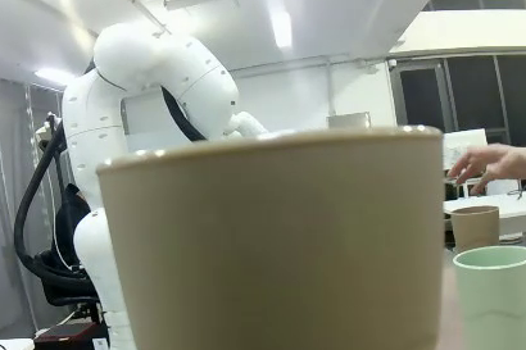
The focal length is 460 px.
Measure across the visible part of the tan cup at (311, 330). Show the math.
True span ≈ 5.8 cm
Opposite edges: (135, 336), (437, 327)
Span in the image = sqrt((437 - 135)^2 + (336 - 327)^2) = 302 px
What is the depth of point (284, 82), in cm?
574.1
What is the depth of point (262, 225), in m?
0.065
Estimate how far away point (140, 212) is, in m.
0.072
